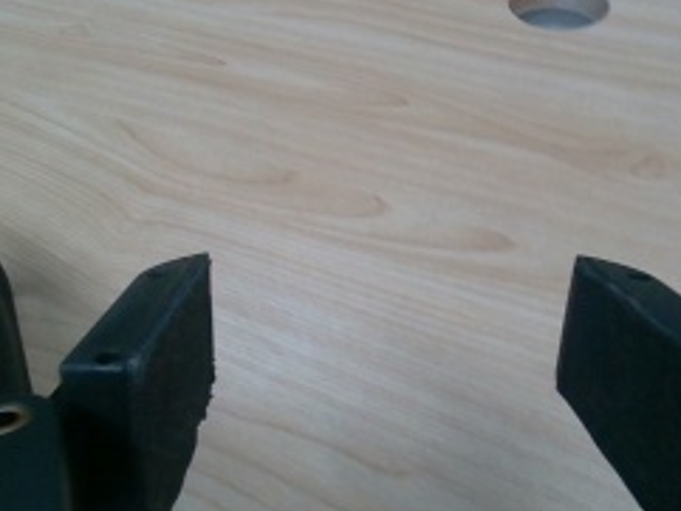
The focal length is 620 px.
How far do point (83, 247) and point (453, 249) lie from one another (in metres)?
0.144

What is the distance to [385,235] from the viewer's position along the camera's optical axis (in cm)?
23.3

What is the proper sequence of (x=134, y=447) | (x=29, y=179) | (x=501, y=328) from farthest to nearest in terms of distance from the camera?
(x=29, y=179) > (x=501, y=328) > (x=134, y=447)

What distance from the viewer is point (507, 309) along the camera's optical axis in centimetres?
20.8

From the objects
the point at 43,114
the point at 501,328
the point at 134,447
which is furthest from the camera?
the point at 43,114

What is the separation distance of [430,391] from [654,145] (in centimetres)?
14.4

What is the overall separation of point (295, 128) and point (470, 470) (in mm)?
166

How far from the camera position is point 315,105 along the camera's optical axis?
285 millimetres

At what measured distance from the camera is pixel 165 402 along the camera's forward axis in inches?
3.21

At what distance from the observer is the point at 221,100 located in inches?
11.57

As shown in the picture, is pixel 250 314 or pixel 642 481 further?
pixel 250 314

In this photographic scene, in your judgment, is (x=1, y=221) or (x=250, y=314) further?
(x=1, y=221)

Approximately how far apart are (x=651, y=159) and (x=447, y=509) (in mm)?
163

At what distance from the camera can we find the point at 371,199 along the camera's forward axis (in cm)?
24.5

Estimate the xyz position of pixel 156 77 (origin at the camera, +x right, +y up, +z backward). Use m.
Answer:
(-0.093, 0.090, -0.311)

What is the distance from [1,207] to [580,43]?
0.275 metres

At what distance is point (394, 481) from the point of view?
17.5 centimetres

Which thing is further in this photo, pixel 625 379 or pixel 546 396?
pixel 546 396

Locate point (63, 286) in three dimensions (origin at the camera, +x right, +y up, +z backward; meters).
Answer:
(-0.105, -0.012, -0.229)

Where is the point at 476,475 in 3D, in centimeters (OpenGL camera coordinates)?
(3.9, -6.3, -17.4)

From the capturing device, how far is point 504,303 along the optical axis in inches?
8.25

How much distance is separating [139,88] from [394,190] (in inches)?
5.74

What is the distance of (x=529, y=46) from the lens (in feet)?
0.984
